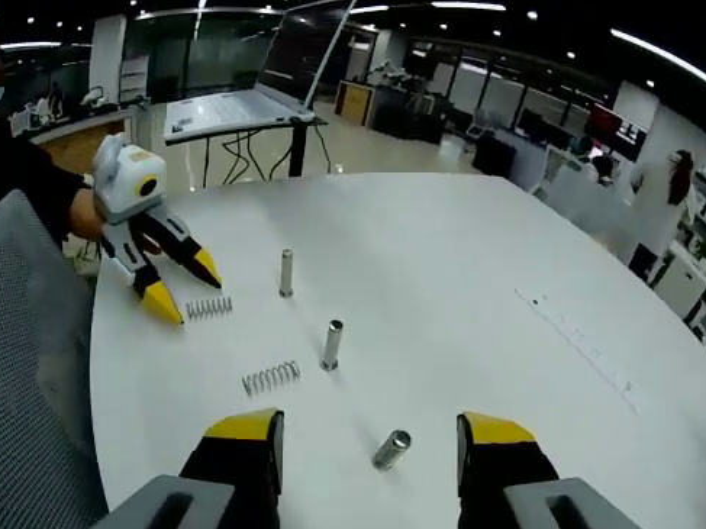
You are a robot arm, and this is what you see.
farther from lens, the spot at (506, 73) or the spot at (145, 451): The spot at (506, 73)
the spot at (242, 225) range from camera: 459 mm
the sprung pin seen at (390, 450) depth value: 184 mm
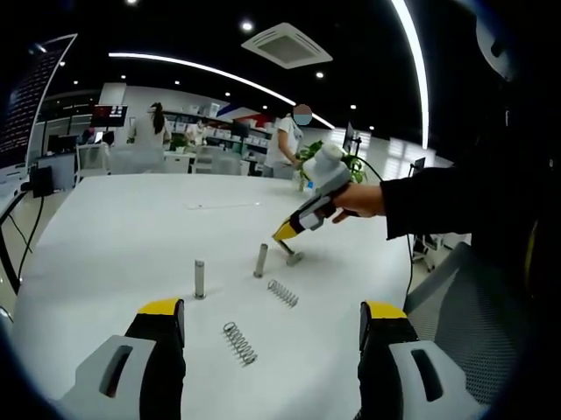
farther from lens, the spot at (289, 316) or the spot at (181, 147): The spot at (181, 147)
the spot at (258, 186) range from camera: 1069 mm
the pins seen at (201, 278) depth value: 209 mm
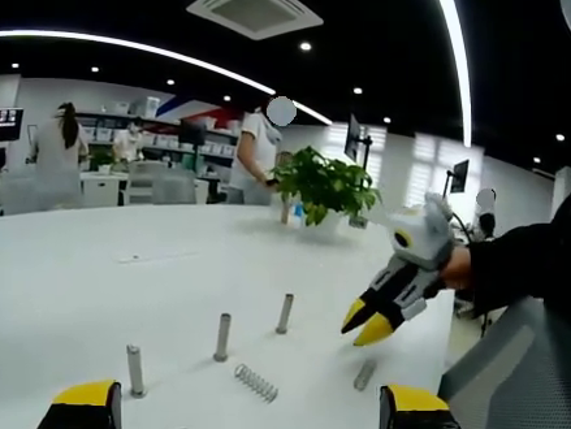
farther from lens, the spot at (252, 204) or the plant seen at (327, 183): The spot at (252, 204)
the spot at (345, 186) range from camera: 938 mm
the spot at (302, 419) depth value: 208 mm
